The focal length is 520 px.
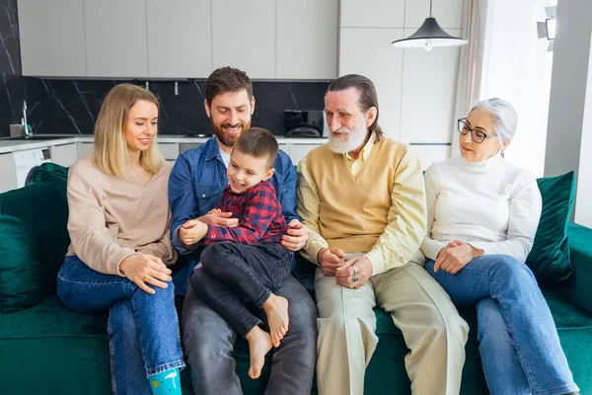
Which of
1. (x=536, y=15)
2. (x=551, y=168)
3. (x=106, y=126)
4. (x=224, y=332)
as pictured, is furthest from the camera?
(x=536, y=15)

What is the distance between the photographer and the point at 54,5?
15.9 ft

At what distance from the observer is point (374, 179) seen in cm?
205

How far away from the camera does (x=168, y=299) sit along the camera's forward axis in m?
1.61

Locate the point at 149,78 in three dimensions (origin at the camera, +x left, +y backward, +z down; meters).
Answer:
(1.42, -5.07, -1.15)

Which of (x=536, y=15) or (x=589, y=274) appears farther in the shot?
(x=536, y=15)

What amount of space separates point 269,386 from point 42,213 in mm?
1100

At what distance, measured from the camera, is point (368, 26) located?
467 cm

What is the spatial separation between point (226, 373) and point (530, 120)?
9.60 feet

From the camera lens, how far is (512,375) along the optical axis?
155 cm

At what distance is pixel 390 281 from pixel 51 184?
1433mm

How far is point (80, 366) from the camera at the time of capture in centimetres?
169

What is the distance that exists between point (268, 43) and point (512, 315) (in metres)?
3.86

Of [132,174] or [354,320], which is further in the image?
[132,174]

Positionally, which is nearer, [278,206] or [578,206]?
[278,206]

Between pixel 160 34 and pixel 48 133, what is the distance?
1.60 metres

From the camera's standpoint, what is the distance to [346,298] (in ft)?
5.75

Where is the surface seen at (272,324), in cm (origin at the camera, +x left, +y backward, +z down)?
(7, -162, 39)

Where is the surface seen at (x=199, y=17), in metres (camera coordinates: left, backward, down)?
(0.89, -4.86, -1.67)

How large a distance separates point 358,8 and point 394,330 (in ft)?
11.8

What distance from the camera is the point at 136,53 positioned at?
4918 millimetres

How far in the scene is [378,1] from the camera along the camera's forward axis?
15.2 ft

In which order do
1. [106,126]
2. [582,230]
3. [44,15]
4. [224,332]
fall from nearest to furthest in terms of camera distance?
[224,332], [106,126], [582,230], [44,15]
